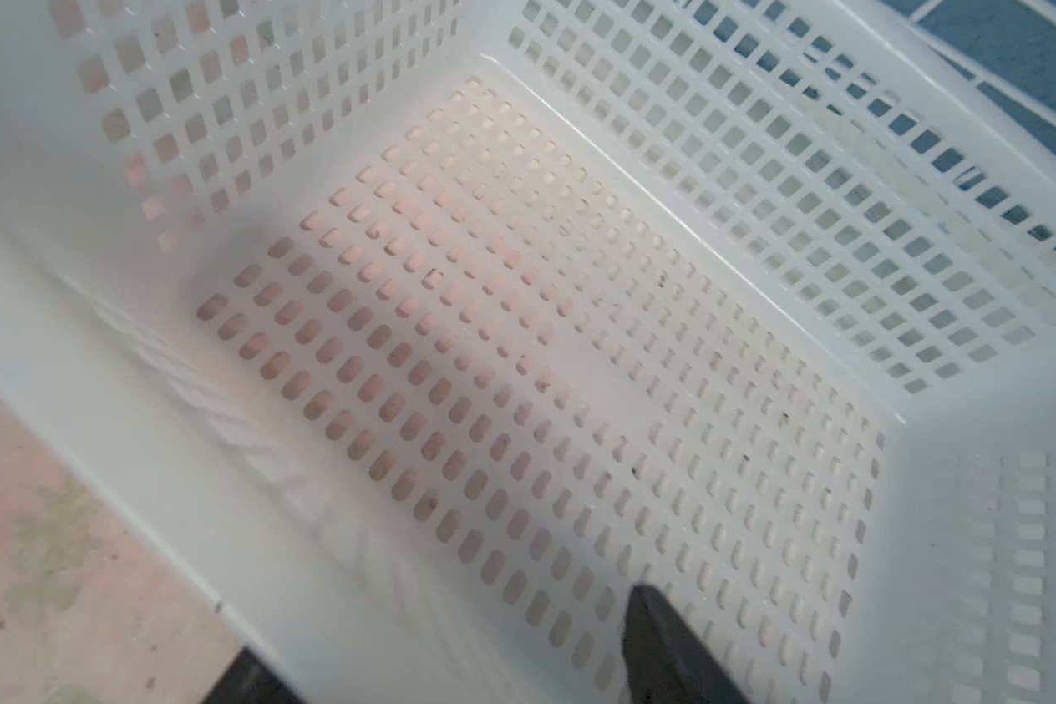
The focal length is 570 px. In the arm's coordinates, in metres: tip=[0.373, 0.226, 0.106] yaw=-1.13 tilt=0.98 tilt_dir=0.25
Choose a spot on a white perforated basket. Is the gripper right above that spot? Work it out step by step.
White perforated basket: pixel (498, 255)
Going straight down, the gripper lands at: (369, 621)
Error right in the picture: about 0.045 m
Error up in the picture: about 0.127 m
Picture right, in the arm's axes = (cos(yaw), sin(yaw)) = (cos(-1.13), sin(-1.13)) = (0.427, -0.904)
Picture up, in the arm's axes = (-sin(yaw), cos(yaw)) = (0.904, 0.427)
Move = error right * picture right + error up * picture up = 0.045 * (0.427, -0.904) + 0.127 * (0.904, 0.427) = (0.134, 0.014) m
New position = tip + move = (0.373, 0.226) + (0.134, 0.014) = (0.507, 0.240) m
Length of the move = sqrt(0.134^2 + 0.014^2) = 0.135 m
Lined up (within 0.02 m)? 0.135 >= 0.02, so no
